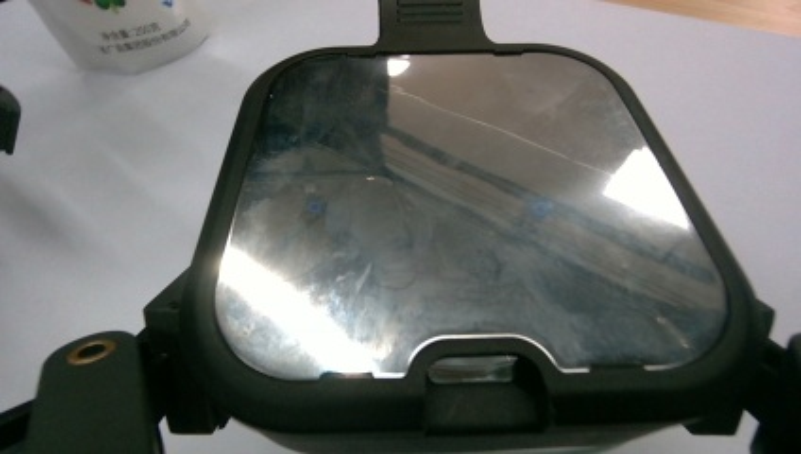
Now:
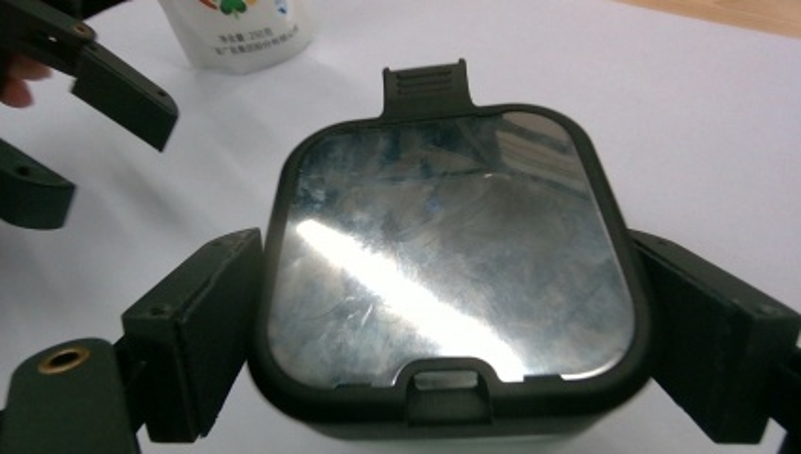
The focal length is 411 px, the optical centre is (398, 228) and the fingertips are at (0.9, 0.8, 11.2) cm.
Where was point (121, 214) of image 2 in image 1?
[4, 239]
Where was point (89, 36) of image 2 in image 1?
out of view
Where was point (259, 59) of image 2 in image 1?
[150, 57]
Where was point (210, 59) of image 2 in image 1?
[96, 59]
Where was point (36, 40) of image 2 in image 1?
out of view
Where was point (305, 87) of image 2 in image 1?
[204, 84]
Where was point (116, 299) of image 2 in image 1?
out of view
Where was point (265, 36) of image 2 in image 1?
[152, 32]
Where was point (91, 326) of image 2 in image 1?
out of view
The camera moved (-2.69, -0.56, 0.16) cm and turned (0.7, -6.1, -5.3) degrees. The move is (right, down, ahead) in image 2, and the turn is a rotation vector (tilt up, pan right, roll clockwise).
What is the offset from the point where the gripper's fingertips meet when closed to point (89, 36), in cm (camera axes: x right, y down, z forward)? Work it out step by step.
Match in image 1: out of view, so can't triangulate
Depth by eye ≈ 16.5 cm
Right of the camera = (x − centre x) × depth ÷ focal length = (89 − 398) × 16.5 ÷ 411 = -12.4 cm
Down from the camera = (y − centre y) × depth ÷ focal length = (36 − 228) × 16.5 ÷ 411 = -7.7 cm
From the fingertips = (right, down, depth) − fingertips = (-12.4, -7.7, 16.5) − (0.9, 0.8, 11.2) = (-13.3, -8.5, 5.3) cm
If I closed now, would that point be between the fingertips? no
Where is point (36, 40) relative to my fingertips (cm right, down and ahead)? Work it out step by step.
Match in image 1: out of view, so can't triangulate
Depth by eye ≈ 16.4 cm
Right of the camera = (x − centre x) × depth ÷ focal length = (36 − 398) × 16.4 ÷ 411 = -14.4 cm
Down from the camera = (y − centre y) × depth ÷ focal length = (40 − 228) × 16.4 ÷ 411 = -7.5 cm
From the fingertips = (right, down, depth) − fingertips = (-14.4, -7.5, 16.4) − (0.9, 0.8, 11.2) = (-15.3, -8.3, 5.2) cm
If I closed now, would that point be between the fingertips? no
